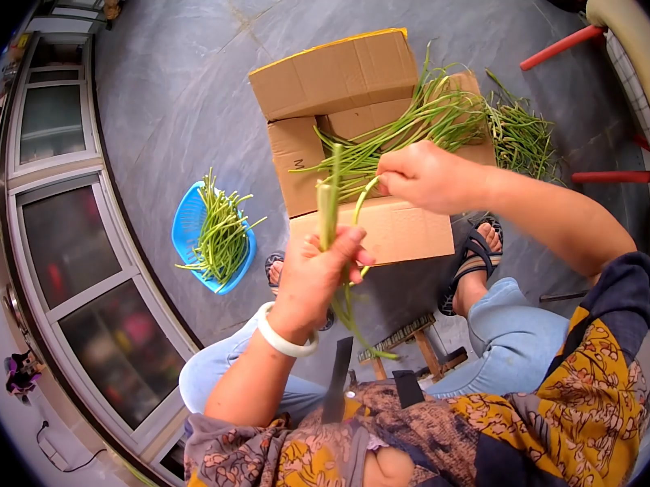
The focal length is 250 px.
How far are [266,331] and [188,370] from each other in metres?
0.18

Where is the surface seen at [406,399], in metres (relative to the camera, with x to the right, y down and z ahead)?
(0.095, 0.187, 0.244)

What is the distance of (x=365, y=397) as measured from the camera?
0.27 metres

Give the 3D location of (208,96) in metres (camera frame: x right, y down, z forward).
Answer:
(-0.364, -0.451, 0.614)

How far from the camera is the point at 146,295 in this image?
839 mm

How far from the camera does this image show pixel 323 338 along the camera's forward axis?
770 millimetres

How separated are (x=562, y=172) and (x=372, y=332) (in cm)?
70.0

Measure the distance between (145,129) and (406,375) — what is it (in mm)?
1141

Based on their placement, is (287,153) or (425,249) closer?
(425,249)

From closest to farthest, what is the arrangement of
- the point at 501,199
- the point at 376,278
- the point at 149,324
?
1. the point at 501,199
2. the point at 376,278
3. the point at 149,324

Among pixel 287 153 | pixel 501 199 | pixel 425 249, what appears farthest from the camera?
pixel 287 153

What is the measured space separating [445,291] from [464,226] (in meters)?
0.17

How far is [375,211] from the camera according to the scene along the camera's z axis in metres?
0.48

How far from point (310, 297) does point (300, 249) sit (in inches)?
1.96

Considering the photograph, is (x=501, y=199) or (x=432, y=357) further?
(x=432, y=357)

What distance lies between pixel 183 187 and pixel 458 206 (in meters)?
0.82

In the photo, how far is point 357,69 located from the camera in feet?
1.26

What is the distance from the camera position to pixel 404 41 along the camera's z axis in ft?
1.07

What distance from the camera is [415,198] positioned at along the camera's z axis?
22.9 cm

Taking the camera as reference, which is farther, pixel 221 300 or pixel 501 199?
pixel 221 300

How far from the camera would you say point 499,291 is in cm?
33.6

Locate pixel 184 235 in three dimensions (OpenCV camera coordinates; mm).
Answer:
(-448, -22, 706)

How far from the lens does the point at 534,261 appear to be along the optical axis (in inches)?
19.38
